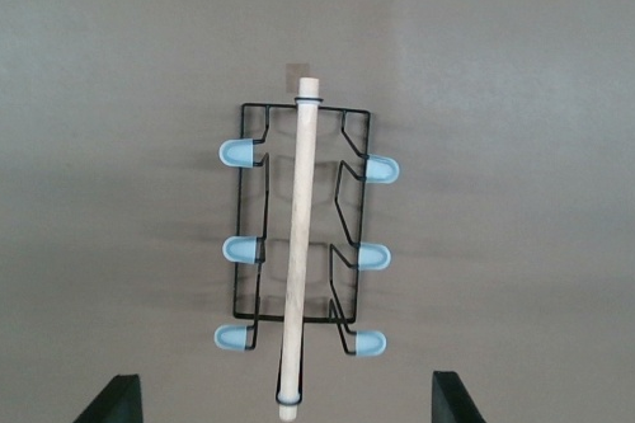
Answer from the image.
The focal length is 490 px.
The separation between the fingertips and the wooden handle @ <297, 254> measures 6.9in.
